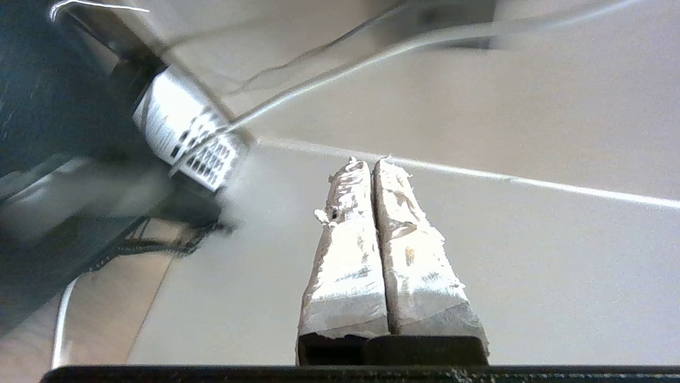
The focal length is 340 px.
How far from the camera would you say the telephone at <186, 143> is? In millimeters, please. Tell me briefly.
The distance between the lens and the telephone at <186, 143> is 455 mm.

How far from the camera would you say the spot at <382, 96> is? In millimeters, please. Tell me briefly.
The distance between the lens and the spot at <382, 96> is 379 mm.

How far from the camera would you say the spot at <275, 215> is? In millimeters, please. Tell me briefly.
The distance between the lens and the spot at <275, 215> is 550 mm.

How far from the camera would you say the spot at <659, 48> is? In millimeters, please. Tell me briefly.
The distance between the lens and the spot at <659, 48> is 233 mm.

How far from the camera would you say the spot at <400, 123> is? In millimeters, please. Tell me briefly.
The distance between the lens and the spot at <400, 123> is 415 mm.

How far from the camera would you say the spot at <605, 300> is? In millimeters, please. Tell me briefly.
The distance between the lens and the spot at <605, 300> is 361 mm.

